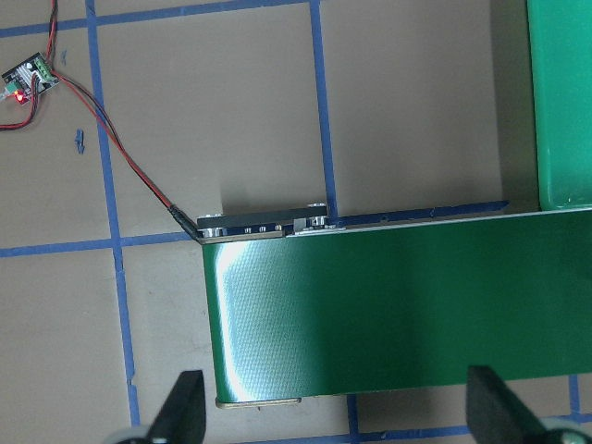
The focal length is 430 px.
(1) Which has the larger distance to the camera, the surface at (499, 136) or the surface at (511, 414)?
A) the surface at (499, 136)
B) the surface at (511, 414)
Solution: A) the surface at (499, 136)
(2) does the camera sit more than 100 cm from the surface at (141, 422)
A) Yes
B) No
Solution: B) No
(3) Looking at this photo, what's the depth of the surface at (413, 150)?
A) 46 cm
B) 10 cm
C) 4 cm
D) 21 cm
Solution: A) 46 cm
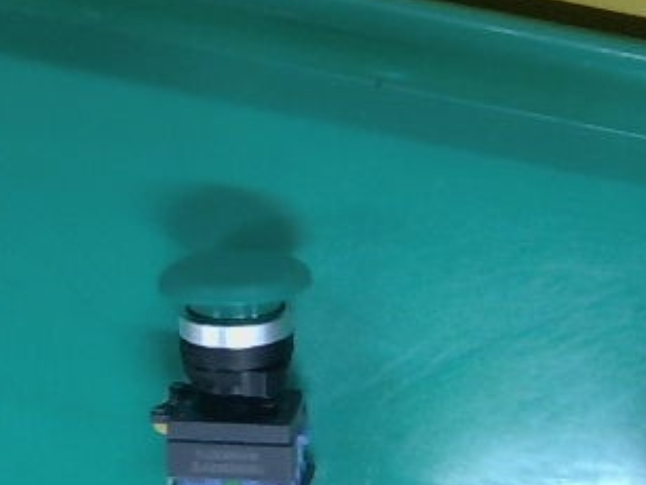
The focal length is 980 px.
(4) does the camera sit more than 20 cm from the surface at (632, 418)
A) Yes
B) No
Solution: A) Yes
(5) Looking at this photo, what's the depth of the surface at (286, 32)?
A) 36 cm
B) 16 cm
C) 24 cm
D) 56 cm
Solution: C) 24 cm
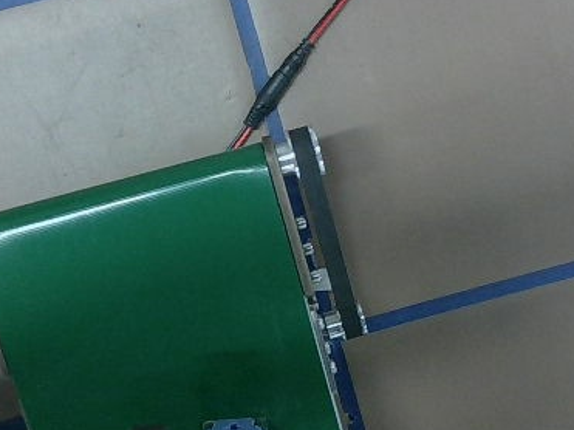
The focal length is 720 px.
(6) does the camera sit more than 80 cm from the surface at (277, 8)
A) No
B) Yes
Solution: A) No
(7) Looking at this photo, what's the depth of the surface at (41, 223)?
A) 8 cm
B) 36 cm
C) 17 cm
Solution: B) 36 cm
